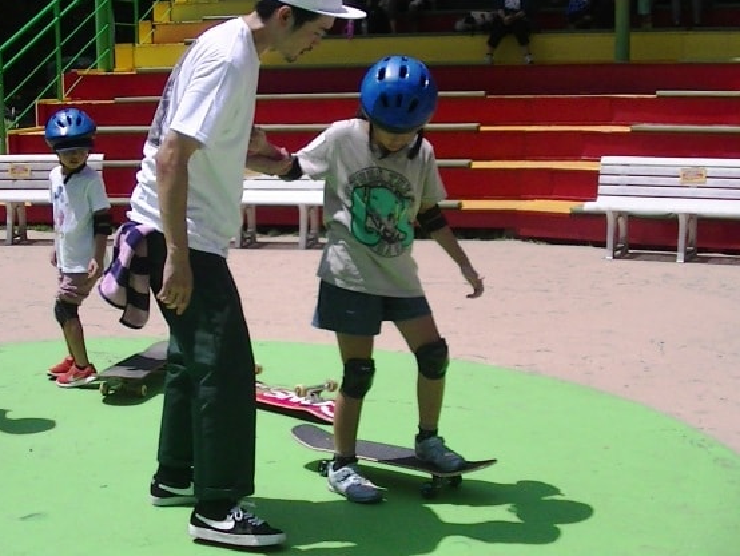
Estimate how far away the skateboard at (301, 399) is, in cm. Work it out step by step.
Endpoints: (256, 392), (334, 402)
Actual size ≈ 38.8 cm
Size in the image = √((334 − 256)² + (402 − 392)²) = 79 px
Focal length ≈ 1210 px
Depth = focal length × actual size / size in the image = 1210 × 38.8 / 79 = 594.3 cm
